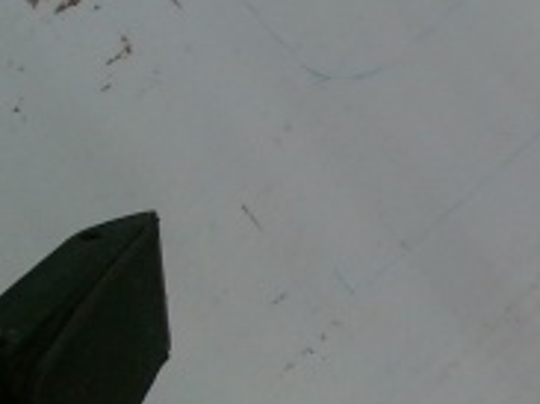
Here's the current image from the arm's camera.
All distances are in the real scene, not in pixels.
Please compute the straight-line distance between the point at <399, 181> and the point at <405, 317>. Around 64 mm.
What's the z-distance of the point at <485, 128> from the camera? Around 297 mm.
From the point at <146, 51>, how far is the point at <485, 128>? Around 164 mm.
How far away from the viewer does the point at <146, 51> sit? Around 310 mm.
What's the depth of the point at <399, 181> in this frame? Around 299 mm.
The point at <447, 373> from the point at <402, 22>, distance? Around 169 mm.
